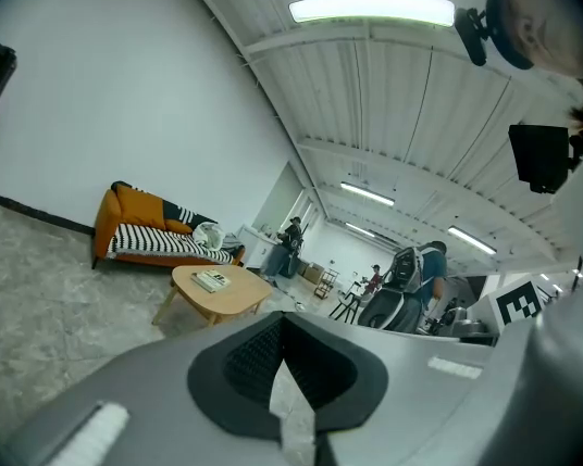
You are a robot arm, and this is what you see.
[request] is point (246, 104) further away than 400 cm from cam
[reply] No.
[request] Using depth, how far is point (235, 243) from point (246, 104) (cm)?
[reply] 197.7 cm.
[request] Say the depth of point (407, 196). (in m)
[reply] 2.997 m.
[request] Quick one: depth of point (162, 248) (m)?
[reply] 1.179 m.
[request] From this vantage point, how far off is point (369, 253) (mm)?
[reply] 4826 mm.
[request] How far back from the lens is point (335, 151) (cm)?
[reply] 265.8 cm.
